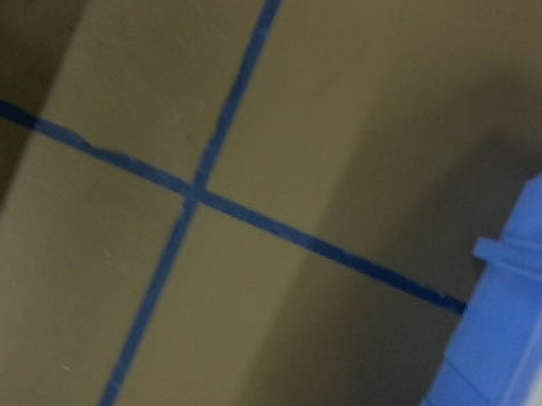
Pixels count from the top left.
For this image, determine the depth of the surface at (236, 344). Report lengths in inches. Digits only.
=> 17.2
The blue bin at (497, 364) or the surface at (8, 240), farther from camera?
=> surface at (8, 240)
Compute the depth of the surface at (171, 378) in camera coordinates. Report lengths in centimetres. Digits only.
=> 43.7
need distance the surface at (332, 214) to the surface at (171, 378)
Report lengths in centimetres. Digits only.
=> 15.9
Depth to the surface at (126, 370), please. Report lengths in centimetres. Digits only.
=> 43.7
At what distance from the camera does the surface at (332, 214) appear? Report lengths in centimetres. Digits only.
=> 43.4
